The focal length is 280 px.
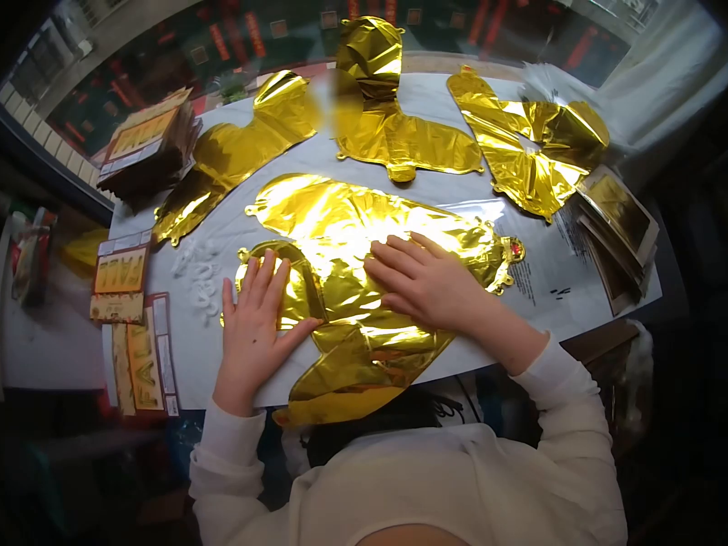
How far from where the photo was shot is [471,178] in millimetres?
422

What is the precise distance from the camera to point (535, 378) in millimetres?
288

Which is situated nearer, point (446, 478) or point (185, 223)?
point (446, 478)

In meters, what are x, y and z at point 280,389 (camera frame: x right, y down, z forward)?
(-0.113, 0.152, 0.337)

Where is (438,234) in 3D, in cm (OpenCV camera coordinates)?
(10.7, -5.6, 39.1)

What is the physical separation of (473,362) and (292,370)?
0.240 meters

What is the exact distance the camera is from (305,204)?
41.3 cm

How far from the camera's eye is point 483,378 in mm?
661

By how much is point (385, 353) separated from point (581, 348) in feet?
1.658

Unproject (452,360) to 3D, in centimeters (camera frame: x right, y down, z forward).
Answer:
(11.7, 11.5, 34.4)

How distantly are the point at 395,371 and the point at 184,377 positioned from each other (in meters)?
0.318

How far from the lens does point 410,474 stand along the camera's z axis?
0.881 feet

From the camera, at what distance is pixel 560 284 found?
14.58 inches

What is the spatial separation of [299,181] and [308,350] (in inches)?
10.19

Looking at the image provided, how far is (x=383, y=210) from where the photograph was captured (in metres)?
0.408

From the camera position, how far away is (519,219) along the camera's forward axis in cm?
40.1

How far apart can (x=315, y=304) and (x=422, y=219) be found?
0.635ft

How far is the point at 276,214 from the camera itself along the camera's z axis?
40.9cm

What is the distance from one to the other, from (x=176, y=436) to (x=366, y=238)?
88.2 centimetres
